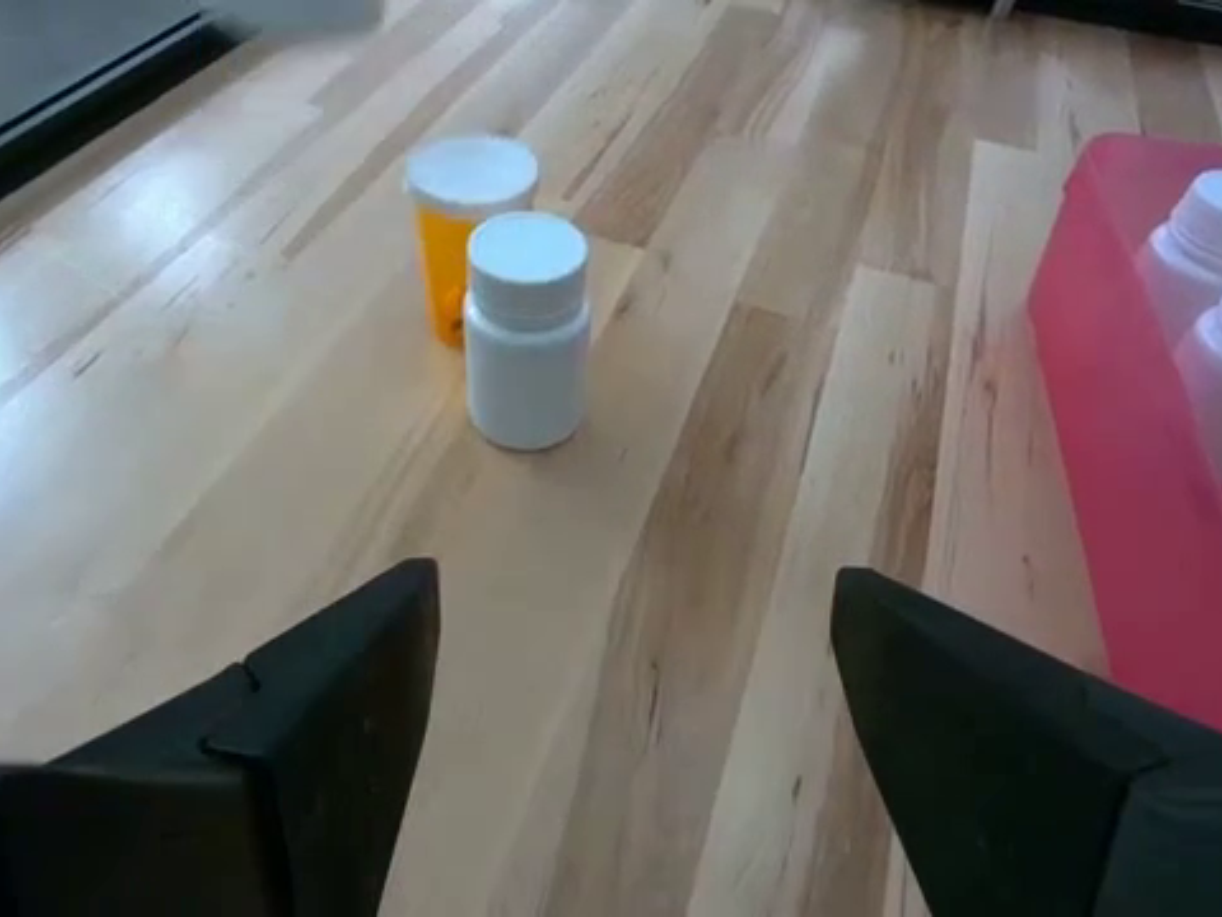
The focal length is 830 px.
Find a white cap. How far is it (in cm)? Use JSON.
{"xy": [474, 174], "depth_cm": 27.4}
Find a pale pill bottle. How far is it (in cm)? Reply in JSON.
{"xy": [530, 250], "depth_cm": 24.1}
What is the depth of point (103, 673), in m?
0.223
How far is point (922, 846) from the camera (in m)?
0.085
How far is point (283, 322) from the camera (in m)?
0.319
